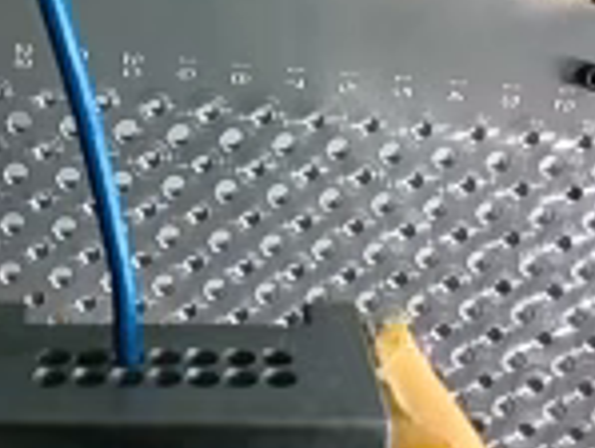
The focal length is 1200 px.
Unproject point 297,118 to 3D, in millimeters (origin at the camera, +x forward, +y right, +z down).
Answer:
(448, 0, -39)

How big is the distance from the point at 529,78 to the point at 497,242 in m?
0.064

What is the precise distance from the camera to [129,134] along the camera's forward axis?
443mm

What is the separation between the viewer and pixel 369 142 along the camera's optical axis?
454mm

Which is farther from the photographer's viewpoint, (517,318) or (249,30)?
(517,318)

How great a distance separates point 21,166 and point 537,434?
0.766 ft

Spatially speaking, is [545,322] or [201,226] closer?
[201,226]

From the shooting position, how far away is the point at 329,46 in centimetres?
44.0

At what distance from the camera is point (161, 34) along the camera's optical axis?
43.1cm

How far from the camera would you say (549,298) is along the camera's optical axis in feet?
1.593

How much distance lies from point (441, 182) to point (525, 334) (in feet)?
0.239

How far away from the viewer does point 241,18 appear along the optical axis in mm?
433

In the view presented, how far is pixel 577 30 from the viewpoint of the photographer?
450 mm

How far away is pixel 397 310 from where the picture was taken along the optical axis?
48.0cm

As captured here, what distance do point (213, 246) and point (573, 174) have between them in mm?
137

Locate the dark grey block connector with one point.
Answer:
[169, 394]

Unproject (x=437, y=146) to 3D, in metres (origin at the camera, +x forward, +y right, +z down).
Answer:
(0.458, 0.052, -0.029)
